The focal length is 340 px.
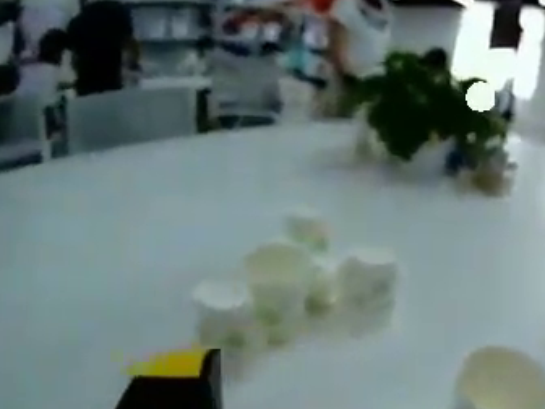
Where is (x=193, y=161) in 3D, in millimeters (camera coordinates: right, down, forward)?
(-212, -109, 893)

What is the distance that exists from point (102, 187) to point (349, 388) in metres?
0.672

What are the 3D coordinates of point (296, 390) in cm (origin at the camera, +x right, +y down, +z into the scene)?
(1.1, 16.9, 28.5)

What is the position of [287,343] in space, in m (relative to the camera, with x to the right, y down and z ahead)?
(0.010, 0.143, 0.341)

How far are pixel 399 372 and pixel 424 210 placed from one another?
0.421m

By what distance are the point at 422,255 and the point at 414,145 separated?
13.93 inches

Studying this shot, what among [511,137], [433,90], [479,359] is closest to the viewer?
[479,359]

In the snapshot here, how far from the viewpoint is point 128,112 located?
1042mm

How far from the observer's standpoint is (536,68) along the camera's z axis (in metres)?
3.475

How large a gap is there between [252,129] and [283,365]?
1034 mm

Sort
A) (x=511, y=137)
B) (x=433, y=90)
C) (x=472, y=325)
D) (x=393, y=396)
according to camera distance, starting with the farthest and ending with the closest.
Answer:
(x=511, y=137) > (x=433, y=90) > (x=472, y=325) > (x=393, y=396)

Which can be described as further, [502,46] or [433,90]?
[502,46]

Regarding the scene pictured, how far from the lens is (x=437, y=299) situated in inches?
15.37

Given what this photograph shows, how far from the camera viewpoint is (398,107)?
72.6cm

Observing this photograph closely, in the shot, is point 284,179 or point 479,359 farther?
point 284,179

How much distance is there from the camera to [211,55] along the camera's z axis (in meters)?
4.617

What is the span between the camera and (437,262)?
468mm

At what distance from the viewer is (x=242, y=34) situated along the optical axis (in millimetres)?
4667

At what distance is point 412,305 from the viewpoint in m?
0.382

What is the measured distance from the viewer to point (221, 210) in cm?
63.1

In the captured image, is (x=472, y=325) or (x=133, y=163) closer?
(x=472, y=325)

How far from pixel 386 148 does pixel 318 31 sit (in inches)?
193.85

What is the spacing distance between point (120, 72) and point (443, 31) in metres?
4.802
